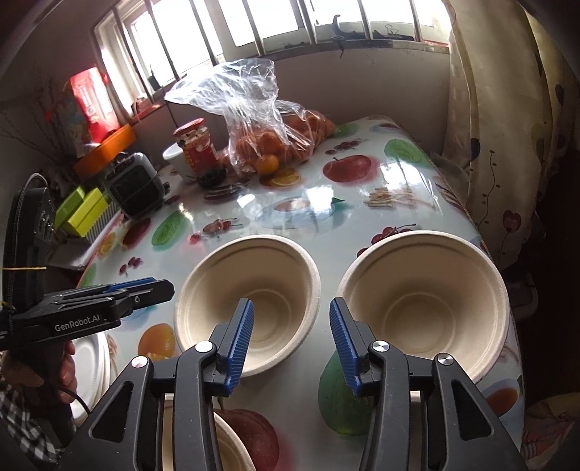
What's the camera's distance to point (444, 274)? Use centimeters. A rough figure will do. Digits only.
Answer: 15
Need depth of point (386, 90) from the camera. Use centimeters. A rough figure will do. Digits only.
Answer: 43
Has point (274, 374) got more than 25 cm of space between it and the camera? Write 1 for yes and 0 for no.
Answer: 0
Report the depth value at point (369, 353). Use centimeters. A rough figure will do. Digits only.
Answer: 7
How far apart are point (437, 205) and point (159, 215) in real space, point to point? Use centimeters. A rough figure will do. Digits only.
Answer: 49
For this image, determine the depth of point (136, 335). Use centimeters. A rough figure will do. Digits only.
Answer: 23
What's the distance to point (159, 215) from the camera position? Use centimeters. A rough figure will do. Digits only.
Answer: 41
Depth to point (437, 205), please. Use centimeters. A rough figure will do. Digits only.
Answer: 23
